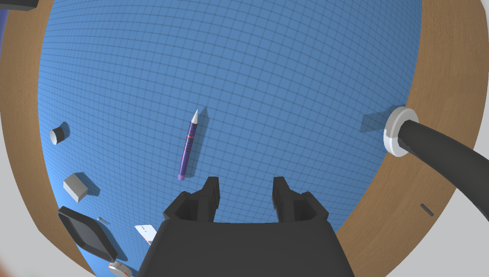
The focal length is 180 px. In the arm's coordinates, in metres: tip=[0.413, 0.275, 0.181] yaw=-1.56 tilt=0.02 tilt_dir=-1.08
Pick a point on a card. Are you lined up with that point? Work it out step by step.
Card: pixel (147, 232)
Where the gripper would land: (245, 147)
Gap right in the picture: about -0.214 m
Gap up in the picture: about -0.202 m
Picture right, in the arm's axes = (cos(yaw), sin(yaw)) = (cos(-1.56), sin(-1.56)) = (0.011, -1.000)
Picture up, in the arm's axes = (-sin(yaw), cos(yaw)) = (1.000, 0.011)
Move = gap right * picture right + gap up * picture up = -0.214 * (0.011, -1.000) + (-0.202) * (1.000, 0.011) = (-0.204, 0.212) m
New position = tip + move = (0.413, 0.275) + (-0.204, 0.212) = (0.209, 0.487) m
Distance to move = sqrt((-0.204)^2 + 0.212^2) = 0.294 m
Lined up (within 0.02 m)? 0.294 >= 0.02, so no
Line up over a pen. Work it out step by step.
Pen: pixel (188, 146)
Where the gripper would land: (245, 147)
Gap right in the picture: about -0.078 m
Gap up in the picture: about 0.005 m
Picture right, in the arm's axes = (cos(yaw), sin(yaw)) = (cos(-1.56), sin(-1.56)) = (0.011, -1.000)
Picture up, in the arm's axes = (-sin(yaw), cos(yaw)) = (1.000, 0.011)
Move = gap right * picture right + gap up * picture up = -0.078 * (0.011, -1.000) + 0.005 * (1.000, 0.011) = (0.004, 0.078) m
New position = tip + move = (0.413, 0.275) + (0.004, 0.078) = (0.417, 0.353) m
Distance to move = sqrt(0.004^2 + 0.078^2) = 0.078 m
Already lined up (within 0.02 m)? 0.078 >= 0.02, so no
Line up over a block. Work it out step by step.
Block: pixel (75, 187)
Where the gripper would land: (245, 147)
Gap right in the picture: about -0.369 m
Gap up in the picture: about -0.089 m
Picture right, in the arm's axes = (cos(yaw), sin(yaw)) = (cos(-1.56), sin(-1.56)) = (0.011, -1.000)
Picture up, in the arm's axes = (-sin(yaw), cos(yaw)) = (1.000, 0.011)
Move = gap right * picture right + gap up * picture up = -0.369 * (0.011, -1.000) + (-0.089) * (1.000, 0.011) = (-0.093, 0.368) m
New position = tip + move = (0.413, 0.275) + (-0.093, 0.368) = (0.320, 0.643) m
Distance to move = sqrt((-0.093)^2 + 0.368^2) = 0.380 m
Already lined up (within 0.02 m)? 0.380 >= 0.02, so no
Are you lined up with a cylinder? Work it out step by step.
Cylinder: pixel (56, 135)
Where the gripper would land: (245, 147)
Gap right in the picture: about -0.383 m
Gap up in the picture: about 0.028 m
Picture right, in the arm's axes = (cos(yaw), sin(yaw)) = (cos(-1.56), sin(-1.56)) = (0.011, -1.000)
Picture up, in the arm's axes = (-sin(yaw), cos(yaw)) = (1.000, 0.011)
Move = gap right * picture right + gap up * picture up = -0.383 * (0.011, -1.000) + 0.028 * (1.000, 0.011) = (0.024, 0.383) m
New position = tip + move = (0.413, 0.275) + (0.024, 0.383) = (0.437, 0.658) m
Distance to move = sqrt(0.024^2 + 0.383^2) = 0.384 m
Lined up (within 0.02 m)? 0.384 >= 0.02, so no
